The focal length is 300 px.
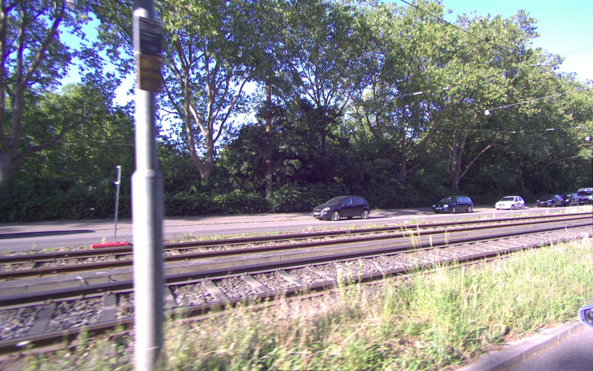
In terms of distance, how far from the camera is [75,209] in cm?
1649

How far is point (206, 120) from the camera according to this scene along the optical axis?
25.5 meters

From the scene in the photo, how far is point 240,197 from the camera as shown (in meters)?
21.6

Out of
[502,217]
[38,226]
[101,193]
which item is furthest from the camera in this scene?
[101,193]

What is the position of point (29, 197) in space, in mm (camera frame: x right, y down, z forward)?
(-14141, 496, 15977)

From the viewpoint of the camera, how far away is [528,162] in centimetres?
5341

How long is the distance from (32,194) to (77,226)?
15.0 ft

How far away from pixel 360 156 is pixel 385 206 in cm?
571

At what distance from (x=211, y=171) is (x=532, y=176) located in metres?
49.9

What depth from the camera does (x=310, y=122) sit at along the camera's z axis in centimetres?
2624

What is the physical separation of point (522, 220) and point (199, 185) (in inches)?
745

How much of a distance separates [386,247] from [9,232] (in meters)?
14.6

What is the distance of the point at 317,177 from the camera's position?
27.2 meters

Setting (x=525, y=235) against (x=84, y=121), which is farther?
(x=84, y=121)

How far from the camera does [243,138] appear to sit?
72.7 feet

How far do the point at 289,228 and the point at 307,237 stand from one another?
3.04m

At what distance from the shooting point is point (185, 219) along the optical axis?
1705 centimetres

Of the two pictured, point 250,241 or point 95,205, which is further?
point 95,205

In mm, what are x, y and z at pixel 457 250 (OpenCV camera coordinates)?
(3875, 1478, 7413)

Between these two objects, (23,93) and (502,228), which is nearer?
(502,228)

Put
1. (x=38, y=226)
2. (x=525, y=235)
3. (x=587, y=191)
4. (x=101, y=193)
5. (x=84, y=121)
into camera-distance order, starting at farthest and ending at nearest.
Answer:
(x=587, y=191) > (x=84, y=121) > (x=101, y=193) > (x=38, y=226) > (x=525, y=235)

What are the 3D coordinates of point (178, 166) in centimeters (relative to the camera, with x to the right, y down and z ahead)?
(-837, -142, 2120)

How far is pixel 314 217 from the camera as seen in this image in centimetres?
1910
